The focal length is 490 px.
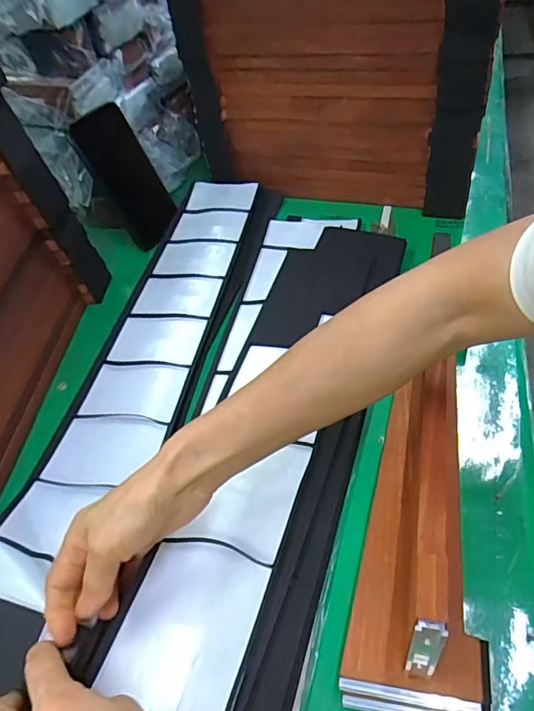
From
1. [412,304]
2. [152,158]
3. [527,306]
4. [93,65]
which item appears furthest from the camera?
[152,158]

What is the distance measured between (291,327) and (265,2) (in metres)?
0.342

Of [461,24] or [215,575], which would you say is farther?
[461,24]

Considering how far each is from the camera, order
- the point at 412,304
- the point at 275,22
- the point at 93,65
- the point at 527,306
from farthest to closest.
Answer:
the point at 93,65
the point at 275,22
the point at 412,304
the point at 527,306

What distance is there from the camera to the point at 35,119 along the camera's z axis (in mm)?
613

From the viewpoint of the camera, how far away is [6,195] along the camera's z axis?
485mm

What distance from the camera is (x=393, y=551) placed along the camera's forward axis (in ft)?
1.058

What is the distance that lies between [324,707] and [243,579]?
0.089m

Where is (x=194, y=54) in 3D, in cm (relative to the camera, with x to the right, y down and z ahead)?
(-8.3, -35.0, 58.1)

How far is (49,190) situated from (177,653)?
0.450 metres

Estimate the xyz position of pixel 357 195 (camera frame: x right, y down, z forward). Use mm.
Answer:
(123, -214, 652)

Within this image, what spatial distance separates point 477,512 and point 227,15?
0.554 meters

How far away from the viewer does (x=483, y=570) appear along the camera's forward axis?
1.098ft

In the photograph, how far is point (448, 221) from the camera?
603 mm

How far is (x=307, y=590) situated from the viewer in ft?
1.093

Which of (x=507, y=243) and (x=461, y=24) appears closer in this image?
(x=507, y=243)

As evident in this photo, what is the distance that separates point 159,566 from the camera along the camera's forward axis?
36.0 centimetres

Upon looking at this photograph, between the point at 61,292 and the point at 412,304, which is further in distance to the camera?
the point at 61,292

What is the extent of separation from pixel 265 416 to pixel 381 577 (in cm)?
12.9

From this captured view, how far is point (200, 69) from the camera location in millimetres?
593

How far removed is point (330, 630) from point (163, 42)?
72.3 cm

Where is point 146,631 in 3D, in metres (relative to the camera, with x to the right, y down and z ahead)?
(-0.078, 0.182, 0.332)

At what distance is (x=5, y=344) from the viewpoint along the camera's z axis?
482 mm
